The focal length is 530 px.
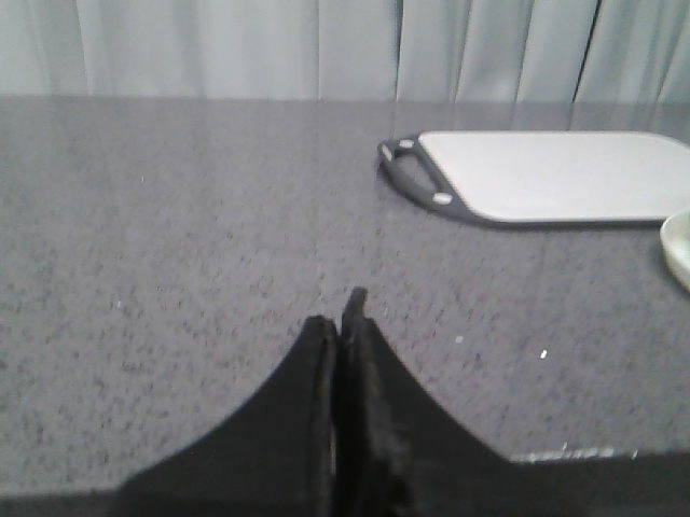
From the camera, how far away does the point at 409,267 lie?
0.35 meters

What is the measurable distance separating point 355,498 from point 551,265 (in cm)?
31.4

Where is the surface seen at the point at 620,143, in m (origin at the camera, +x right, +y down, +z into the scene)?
(0.308, -0.102, 0.597)

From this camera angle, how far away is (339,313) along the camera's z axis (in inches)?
12.01

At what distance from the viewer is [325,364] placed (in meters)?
0.10

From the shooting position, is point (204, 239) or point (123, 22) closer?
point (204, 239)

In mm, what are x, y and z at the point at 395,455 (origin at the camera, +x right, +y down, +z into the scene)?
(6, 28, 69)

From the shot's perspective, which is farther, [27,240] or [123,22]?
[123,22]

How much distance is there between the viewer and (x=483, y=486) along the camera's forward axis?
0.06m

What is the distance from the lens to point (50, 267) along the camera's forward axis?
338 millimetres

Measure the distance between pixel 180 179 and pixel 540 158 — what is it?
35.5 cm

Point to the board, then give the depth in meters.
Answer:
[550, 173], 0.505 meters

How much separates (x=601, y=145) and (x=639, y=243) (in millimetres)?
230

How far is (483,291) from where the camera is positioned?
33.2 cm

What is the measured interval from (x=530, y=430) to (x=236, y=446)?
0.662 ft

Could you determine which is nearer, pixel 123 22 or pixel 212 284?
pixel 212 284

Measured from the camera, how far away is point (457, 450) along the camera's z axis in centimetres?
6.9

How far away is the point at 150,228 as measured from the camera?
389mm
